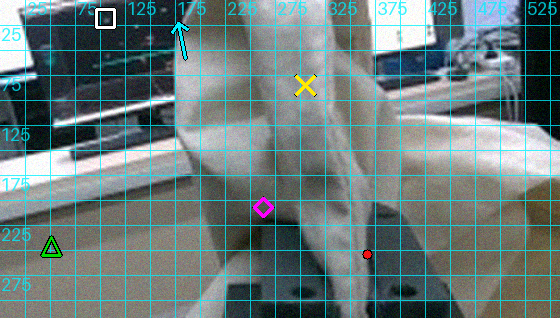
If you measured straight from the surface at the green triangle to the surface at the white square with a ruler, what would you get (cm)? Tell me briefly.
~77 cm
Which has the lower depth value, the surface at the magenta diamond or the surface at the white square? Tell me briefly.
The surface at the magenta diamond, by the look of it.
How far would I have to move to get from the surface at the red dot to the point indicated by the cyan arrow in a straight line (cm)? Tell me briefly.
Looks like 197 cm.
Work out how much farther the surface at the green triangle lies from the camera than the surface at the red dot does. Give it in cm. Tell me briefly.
It's 139 cm farther away.
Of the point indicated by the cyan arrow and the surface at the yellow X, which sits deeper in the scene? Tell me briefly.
The point indicated by the cyan arrow, I'd say.
